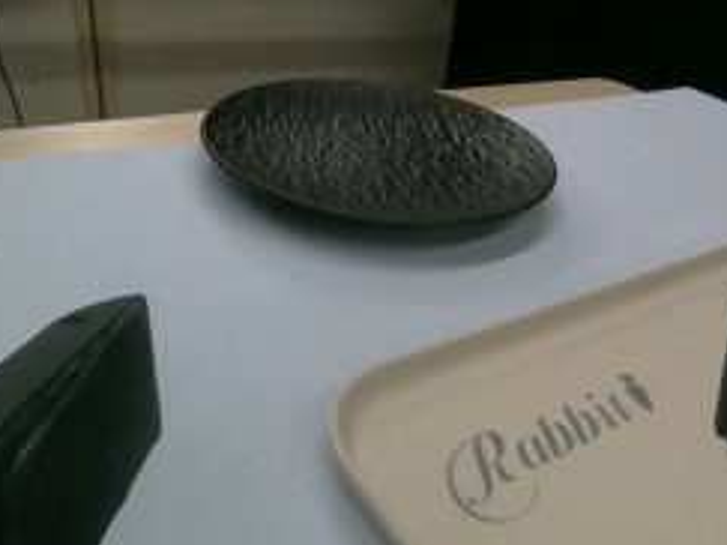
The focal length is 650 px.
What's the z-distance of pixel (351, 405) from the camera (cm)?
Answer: Estimated at 21.5cm.
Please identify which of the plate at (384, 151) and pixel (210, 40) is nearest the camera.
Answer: The plate at (384, 151).
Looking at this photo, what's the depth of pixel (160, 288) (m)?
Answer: It's about 0.269m away.
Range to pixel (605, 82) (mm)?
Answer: Roughly 732mm.
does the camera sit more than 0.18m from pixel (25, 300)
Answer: yes
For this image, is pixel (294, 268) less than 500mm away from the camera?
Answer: yes
